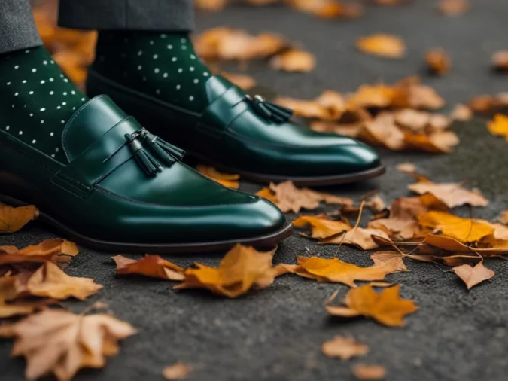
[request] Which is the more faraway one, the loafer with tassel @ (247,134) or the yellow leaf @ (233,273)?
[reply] the loafer with tassel
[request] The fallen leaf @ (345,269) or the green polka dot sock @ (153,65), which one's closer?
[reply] the fallen leaf
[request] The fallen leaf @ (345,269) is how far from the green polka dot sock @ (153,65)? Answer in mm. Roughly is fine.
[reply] 296 millimetres
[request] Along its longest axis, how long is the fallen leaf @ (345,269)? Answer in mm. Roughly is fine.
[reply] 91 millimetres
